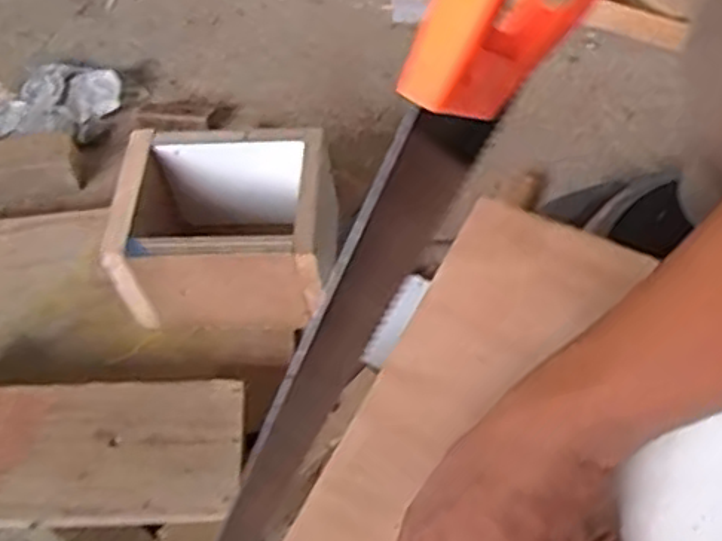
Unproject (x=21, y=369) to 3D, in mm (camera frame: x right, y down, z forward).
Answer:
(-280, 82, 699)

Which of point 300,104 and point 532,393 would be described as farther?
point 300,104

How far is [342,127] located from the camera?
87.9 cm

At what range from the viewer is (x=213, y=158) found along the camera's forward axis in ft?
2.25

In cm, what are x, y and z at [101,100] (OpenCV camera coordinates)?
(-27.3, -17.9, 90.2)

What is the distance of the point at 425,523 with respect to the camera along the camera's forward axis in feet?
1.15

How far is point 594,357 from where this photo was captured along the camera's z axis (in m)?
0.29

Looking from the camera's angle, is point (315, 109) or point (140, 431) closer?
point (140, 431)

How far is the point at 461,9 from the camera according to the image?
257mm

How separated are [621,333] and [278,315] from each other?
1.371 ft

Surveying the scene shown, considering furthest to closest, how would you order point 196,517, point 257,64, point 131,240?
point 257,64 → point 131,240 → point 196,517

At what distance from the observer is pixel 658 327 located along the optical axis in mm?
266

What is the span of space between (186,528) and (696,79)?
453 millimetres

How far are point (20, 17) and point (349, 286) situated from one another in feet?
1.79

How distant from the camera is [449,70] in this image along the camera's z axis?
26.3cm

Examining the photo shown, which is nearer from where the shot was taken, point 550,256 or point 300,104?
point 550,256

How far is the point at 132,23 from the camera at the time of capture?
1.00m

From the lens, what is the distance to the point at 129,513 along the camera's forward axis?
560 mm

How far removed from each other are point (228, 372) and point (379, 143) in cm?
31.6

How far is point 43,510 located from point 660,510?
0.41 m

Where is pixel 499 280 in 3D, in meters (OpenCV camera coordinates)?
(0.074, 0.005, 0.443)

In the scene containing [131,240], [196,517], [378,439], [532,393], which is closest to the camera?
[532,393]

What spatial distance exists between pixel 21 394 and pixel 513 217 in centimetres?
38.8
